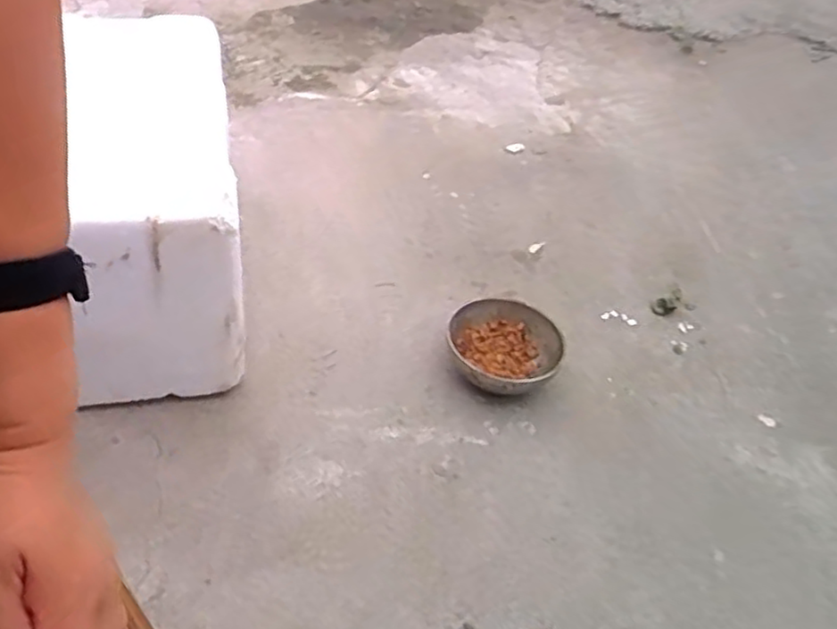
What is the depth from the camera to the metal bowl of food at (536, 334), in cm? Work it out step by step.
Edge pixels: (447, 344), (564, 344)
True size parallel to the image plane ≈ 13.9 cm
Size in pixels = 564 - 447 = 117 px
Focal length ≈ 710 px
Distance from the camera = focal length × true size / size in pixels = 710 × 13.9 / 117 = 84.4 cm
